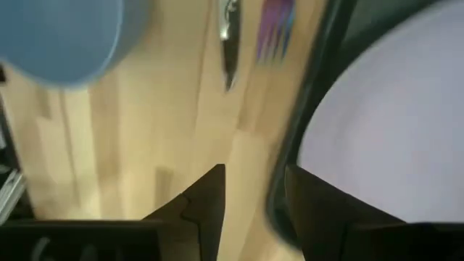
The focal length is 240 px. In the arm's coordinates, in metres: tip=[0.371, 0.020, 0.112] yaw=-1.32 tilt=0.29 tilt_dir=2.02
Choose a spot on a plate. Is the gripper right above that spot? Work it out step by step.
Plate: pixel (392, 124)
Spot straight below the gripper: (281, 101)
Gap right in the image: about 0.093 m
Gap up in the image: about -0.010 m
Image right, in the arm's axes = (cos(yaw), sin(yaw)) = (cos(-1.32), sin(-1.32)) = (0.248, -0.969)
Image up, in the arm's axes = (-sin(yaw), cos(yaw)) = (0.969, 0.248)
Move = gap right * image right + gap up * image up = 0.093 * (0.248, -0.969) + (-0.010) * (0.969, 0.248) = (0.013, -0.093) m
New position = tip + move = (0.371, 0.020) + (0.013, -0.093) = (0.384, -0.073) m
Distance to move = sqrt(0.013^2 + (-0.093)^2) = 0.094 m
Lined up (within 0.02 m)? 0.094 >= 0.02, so no
